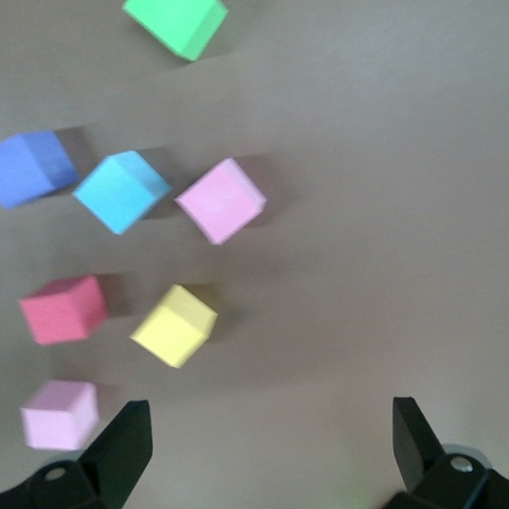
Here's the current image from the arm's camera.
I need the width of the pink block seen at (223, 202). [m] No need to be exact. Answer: around 0.07 metres
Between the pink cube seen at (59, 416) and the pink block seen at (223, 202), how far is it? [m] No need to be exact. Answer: around 0.36 metres
